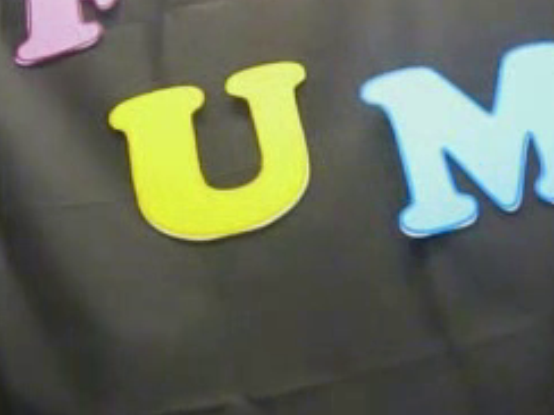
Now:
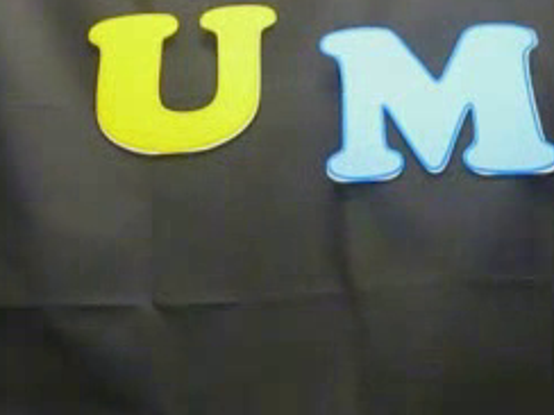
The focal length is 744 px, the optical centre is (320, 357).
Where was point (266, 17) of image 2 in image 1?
[295, 73]
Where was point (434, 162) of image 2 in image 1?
[508, 199]
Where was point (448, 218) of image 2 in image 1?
[533, 255]
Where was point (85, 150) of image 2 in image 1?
[135, 246]
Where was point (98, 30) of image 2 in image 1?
[119, 113]
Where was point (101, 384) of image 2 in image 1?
out of view
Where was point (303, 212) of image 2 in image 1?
[383, 274]
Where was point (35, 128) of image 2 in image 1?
[75, 229]
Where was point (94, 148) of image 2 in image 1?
[145, 242]
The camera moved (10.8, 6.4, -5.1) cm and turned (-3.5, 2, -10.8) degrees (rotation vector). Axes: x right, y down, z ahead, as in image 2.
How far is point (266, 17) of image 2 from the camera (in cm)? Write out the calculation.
Match in image 1: (295, 73)
Lens distortion: too large to triangulate
Estimated depth: about 110.2 cm
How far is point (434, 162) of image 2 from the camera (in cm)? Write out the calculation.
Match in image 1: (508, 199)
Lens distortion: too large to triangulate
Estimated depth: about 107.1 cm
